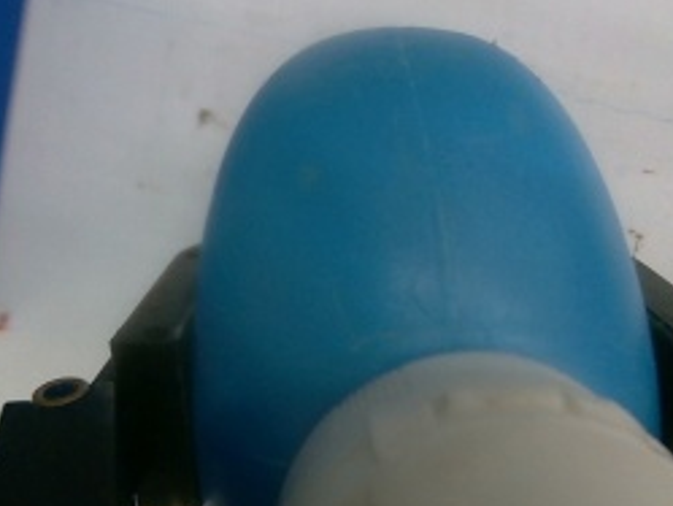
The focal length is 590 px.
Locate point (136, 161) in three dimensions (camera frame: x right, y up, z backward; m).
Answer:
(-0.091, 0.042, -0.268)

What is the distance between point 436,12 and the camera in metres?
0.266

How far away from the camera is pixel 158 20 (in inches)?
10.26

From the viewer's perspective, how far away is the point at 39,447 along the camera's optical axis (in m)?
0.063

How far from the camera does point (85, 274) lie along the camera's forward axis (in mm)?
272

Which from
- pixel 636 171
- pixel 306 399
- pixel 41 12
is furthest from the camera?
pixel 636 171

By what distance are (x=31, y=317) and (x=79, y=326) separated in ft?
0.074

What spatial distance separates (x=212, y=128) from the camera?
267 mm

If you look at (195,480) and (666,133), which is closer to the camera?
(195,480)

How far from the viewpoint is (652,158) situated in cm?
27.9

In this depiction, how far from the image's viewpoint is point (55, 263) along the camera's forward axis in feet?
0.890

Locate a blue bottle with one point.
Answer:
(417, 190)

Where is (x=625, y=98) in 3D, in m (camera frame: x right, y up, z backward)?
(0.136, 0.073, -0.275)

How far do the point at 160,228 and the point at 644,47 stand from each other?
24.1 centimetres

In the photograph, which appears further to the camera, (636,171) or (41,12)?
(636,171)

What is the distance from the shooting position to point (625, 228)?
0.283 meters

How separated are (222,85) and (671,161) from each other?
0.215 meters

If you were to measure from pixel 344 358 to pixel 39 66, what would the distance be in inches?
9.95
